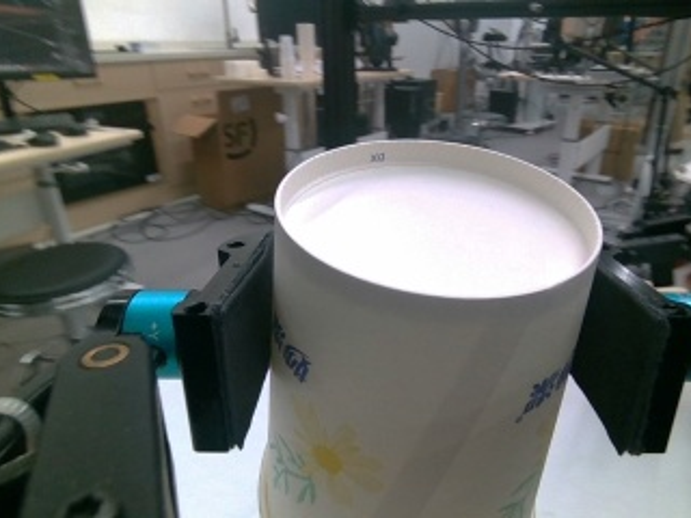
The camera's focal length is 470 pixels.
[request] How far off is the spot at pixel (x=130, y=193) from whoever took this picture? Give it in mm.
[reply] Around 2706 millimeters.
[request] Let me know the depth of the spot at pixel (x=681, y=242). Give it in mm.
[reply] 356 millimeters from the camera.
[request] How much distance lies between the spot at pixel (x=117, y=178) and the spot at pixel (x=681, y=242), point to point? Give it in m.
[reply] Somewhere around 2.793 meters.
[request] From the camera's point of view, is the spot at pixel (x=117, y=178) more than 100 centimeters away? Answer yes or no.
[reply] yes
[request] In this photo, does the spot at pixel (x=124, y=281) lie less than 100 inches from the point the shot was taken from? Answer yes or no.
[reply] yes
